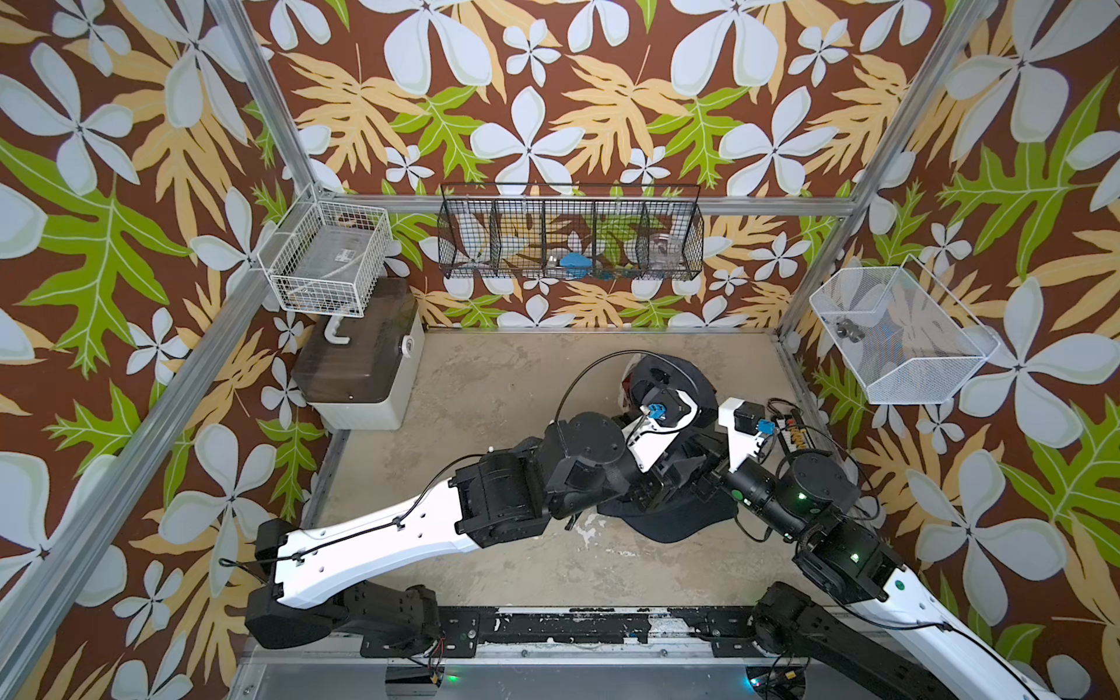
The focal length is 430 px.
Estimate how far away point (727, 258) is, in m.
1.088
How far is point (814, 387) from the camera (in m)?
1.147
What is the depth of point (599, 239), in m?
1.007
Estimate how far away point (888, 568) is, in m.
0.479
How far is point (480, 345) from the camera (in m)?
1.206
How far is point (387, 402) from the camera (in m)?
0.921
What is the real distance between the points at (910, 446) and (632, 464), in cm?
68.3
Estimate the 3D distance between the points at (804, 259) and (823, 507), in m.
0.835
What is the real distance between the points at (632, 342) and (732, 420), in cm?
70.8
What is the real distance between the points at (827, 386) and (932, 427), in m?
0.330
